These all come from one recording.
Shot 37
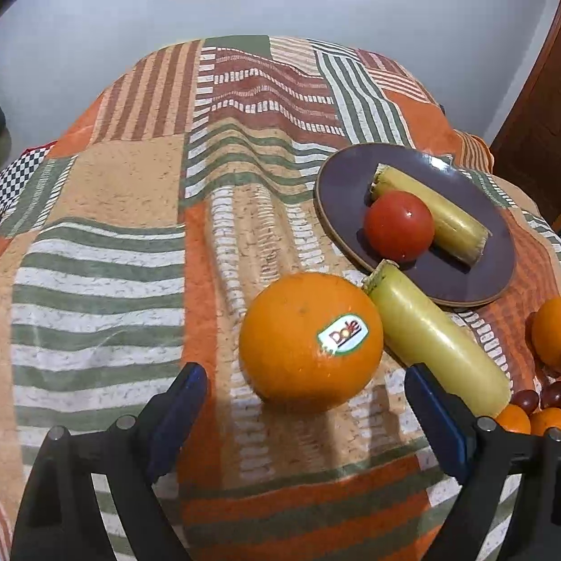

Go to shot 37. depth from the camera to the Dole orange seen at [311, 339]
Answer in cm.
10.2
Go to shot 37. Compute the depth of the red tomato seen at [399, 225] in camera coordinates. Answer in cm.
16.1
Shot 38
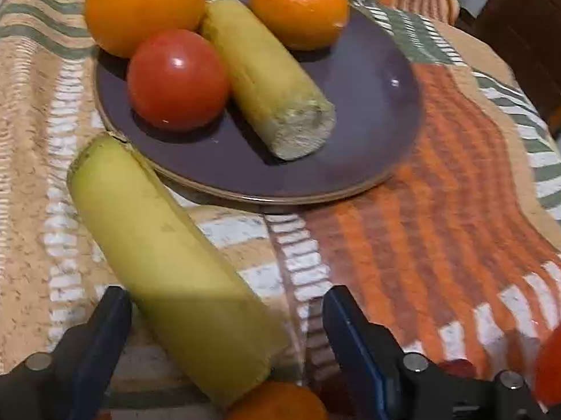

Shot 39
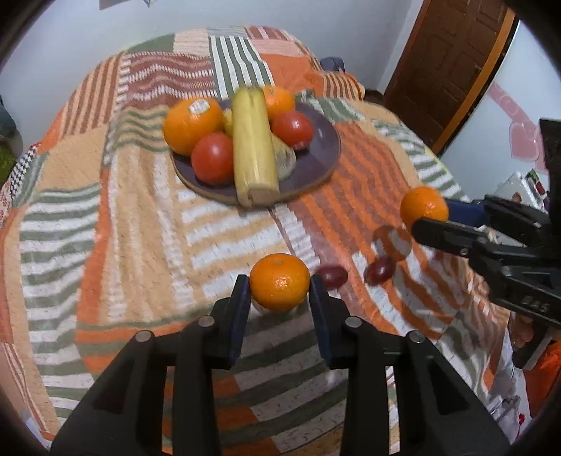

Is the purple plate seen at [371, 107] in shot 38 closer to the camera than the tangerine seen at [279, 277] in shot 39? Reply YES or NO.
NO.
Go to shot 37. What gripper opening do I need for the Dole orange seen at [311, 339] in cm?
6.3
